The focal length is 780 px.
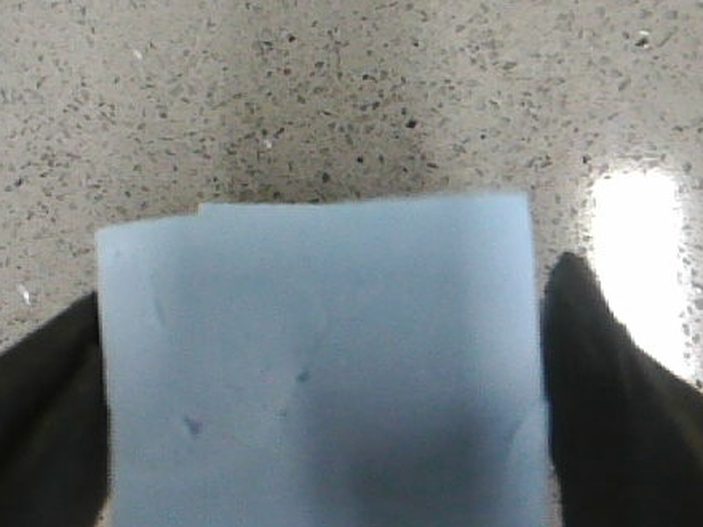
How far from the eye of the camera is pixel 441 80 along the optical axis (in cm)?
22.2

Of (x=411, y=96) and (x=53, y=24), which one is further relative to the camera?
(x=53, y=24)

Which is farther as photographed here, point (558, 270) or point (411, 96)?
point (411, 96)

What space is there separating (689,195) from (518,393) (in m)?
0.132

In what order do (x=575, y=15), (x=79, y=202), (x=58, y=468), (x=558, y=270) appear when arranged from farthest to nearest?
(x=79, y=202), (x=575, y=15), (x=558, y=270), (x=58, y=468)

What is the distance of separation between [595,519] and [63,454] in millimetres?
62

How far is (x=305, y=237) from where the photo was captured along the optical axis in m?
0.101

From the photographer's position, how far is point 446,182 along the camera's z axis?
221 millimetres

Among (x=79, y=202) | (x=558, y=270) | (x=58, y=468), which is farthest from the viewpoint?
(x=79, y=202)

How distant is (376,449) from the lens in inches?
3.97

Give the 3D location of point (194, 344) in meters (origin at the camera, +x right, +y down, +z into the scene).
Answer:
(-0.020, 0.010, 0.102)

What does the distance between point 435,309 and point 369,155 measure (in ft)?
0.425

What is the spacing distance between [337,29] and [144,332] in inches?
5.88

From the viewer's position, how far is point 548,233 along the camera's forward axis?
8.48 inches

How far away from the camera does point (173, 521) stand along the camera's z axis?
0.104 metres

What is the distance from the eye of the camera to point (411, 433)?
10.1 cm

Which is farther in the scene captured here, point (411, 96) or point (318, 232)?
point (411, 96)

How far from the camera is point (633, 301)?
0.693 ft

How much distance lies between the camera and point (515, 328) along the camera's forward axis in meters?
0.102

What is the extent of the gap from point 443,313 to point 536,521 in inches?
1.11

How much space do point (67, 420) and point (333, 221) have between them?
1.53 inches

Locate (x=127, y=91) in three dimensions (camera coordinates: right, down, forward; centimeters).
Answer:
(-7.0, -5.3, 23.9)

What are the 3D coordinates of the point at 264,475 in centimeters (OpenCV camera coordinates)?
(-1.1, 2.6, 10.2)
